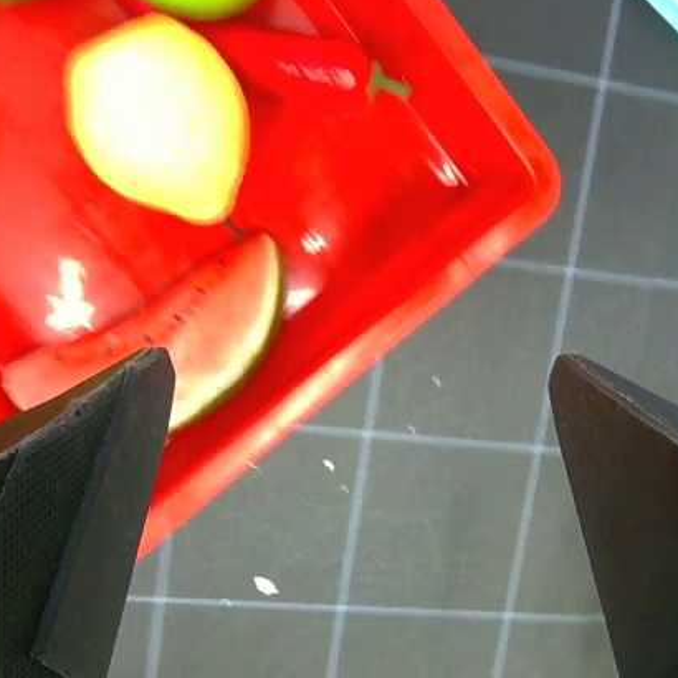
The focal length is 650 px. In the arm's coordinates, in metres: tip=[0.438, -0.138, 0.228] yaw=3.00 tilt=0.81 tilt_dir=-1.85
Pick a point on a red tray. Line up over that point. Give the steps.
Red tray: at (392, 199)
Going straight down, the gripper lands at: (313, 288)
Offset right in the image: about 0.044 m
Offset up in the image: about 0.049 m
Image right, in the arm's axes = (cos(yaw), sin(yaw)) = (cos(3.00), sin(3.00)) = (-0.990, 0.141)
Image up, in the arm's axes = (-sin(yaw), cos(yaw)) = (-0.141, -0.990)
Move = offset right * image right + offset up * image up = 0.044 * (-0.990, 0.141) + 0.049 * (-0.141, -0.990) = (-0.050, -0.042) m
Goal = tip + move = (0.438, -0.138) + (-0.050, -0.042) = (0.388, -0.180) m
Length of the move = sqrt((-0.050)^2 + (-0.042)^2) = 0.065 m
Lined up already (within 0.02 m)? 0.065 >= 0.02, so no
